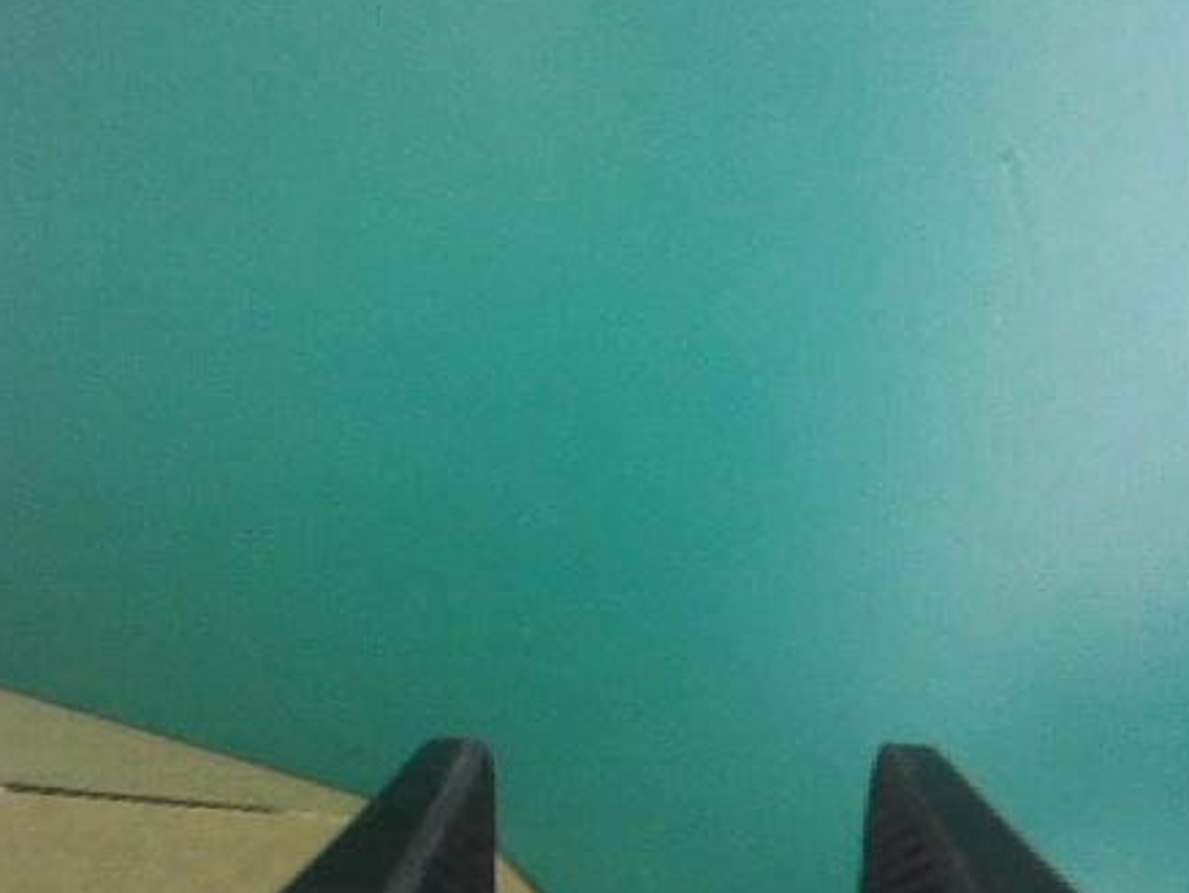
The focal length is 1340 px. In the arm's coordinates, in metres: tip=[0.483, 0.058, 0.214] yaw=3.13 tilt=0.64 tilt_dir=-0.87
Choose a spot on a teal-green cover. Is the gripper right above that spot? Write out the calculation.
Teal-green cover: pixel (693, 351)
Spot straight below the gripper: (986, 742)
Gap right in the image ≈ -0.059 m
Gap up in the image ≈ 0.076 m
Image right, in the arm's axes = (cos(yaw), sin(yaw)) = (cos(3.13), sin(3.13)) = (-1.000, 0.012)
Image up, in the arm's axes = (-sin(yaw), cos(yaw)) = (-0.012, -1.000)
Move = gap right * image right + gap up * image up = -0.059 * (-1.000, 0.012) + 0.076 * (-0.012, -1.000) = (0.058, -0.077) m
Goal = tip + move = (0.483, 0.058) + (0.058, -0.077) = (0.541, -0.019) m
Distance to move = sqrt(0.058^2 + (-0.077)^2) = 0.096 m
Lined up (within 0.02 m)? 0.096 >= 0.02, so no
